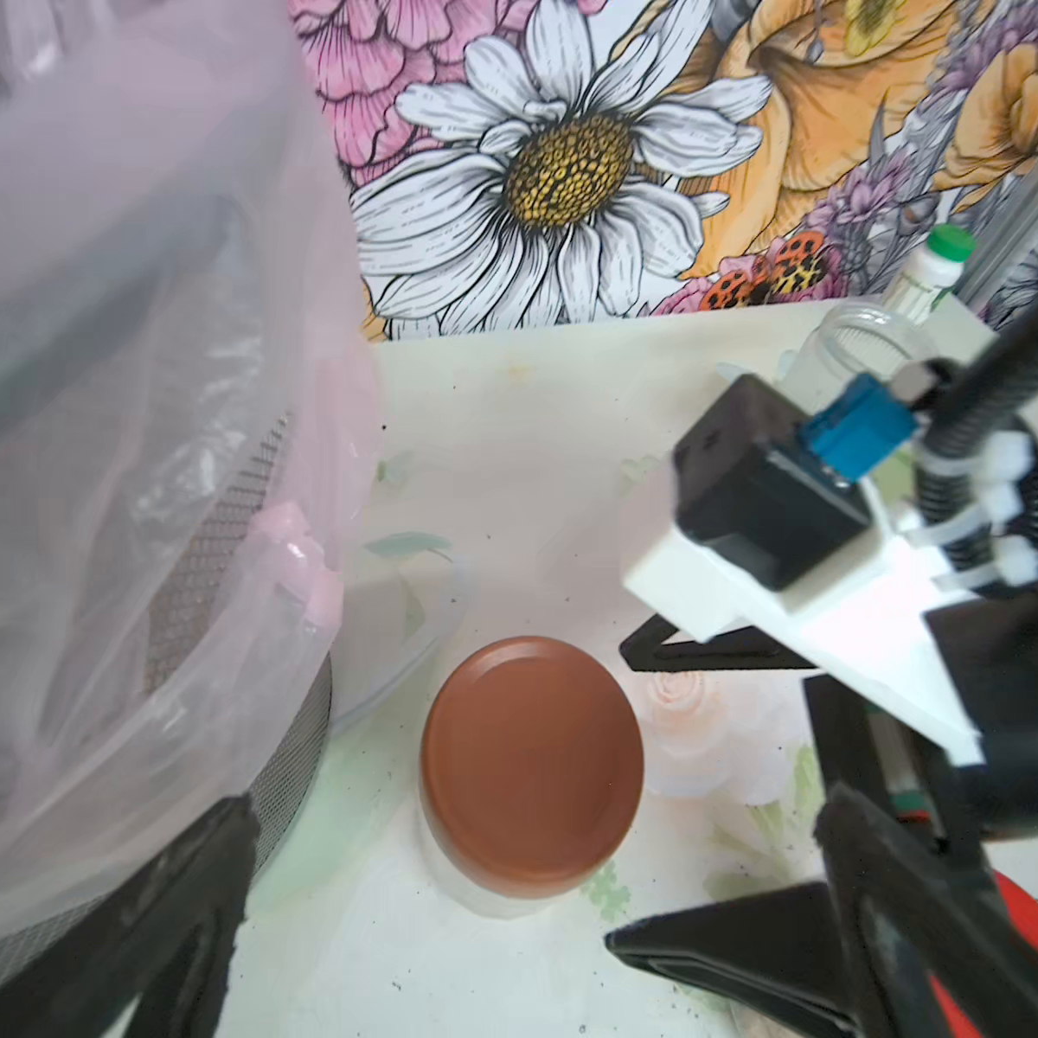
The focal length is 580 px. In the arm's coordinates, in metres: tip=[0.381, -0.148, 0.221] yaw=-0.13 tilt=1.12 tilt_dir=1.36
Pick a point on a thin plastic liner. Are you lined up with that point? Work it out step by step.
Thin plastic liner: at (48, 297)
Spot straight below the gripper: (466, 920)
Offset right in the image ≈ -0.061 m
Offset up in the image ≈ 0.032 m
Image right, in the arm's axes = (cos(yaw), sin(yaw)) = (cos(-0.13), sin(-0.13)) = (0.992, -0.130)
Image up, in the arm's axes = (-sin(yaw), cos(yaw)) = (0.130, 0.992)
Move = offset right · image right + offset up · image up = -0.061 · (0.992, -0.130) + 0.032 · (0.130, 0.992) = (-0.056, 0.040) m
Target = tip + move = (0.381, -0.148) + (-0.056, 0.040) = (0.325, -0.108) m
Length of the move = √((-0.056)² + 0.040²) = 0.069 m
Lined up (within 0.02 m)? 0.069 ≥ 0.02, so no
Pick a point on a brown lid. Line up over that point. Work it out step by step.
Brown lid: at (532, 754)
Spot straight below the gripper: (466, 920)
Offset right in the image ≈ 0.013 m
Offset up in the image ≈ 0.040 m
Image right, in the arm's axes = (cos(yaw), sin(yaw)) = (cos(-0.13), sin(-0.13)) = (0.992, -0.130)
Image up, in the arm's axes = (-sin(yaw), cos(yaw)) = (0.130, 0.992)
Move = offset right · image right + offset up · image up = 0.013 · (0.992, -0.130) + 0.040 · (0.130, 0.992) = (0.018, 0.038) m
Target = tip + move = (0.381, -0.148) + (0.018, 0.038) = (0.399, -0.110) m
Length of the move = √(0.018² + 0.038²) = 0.042 m
Already lined up (within 0.02 m)? 0.042 ≥ 0.02, so no
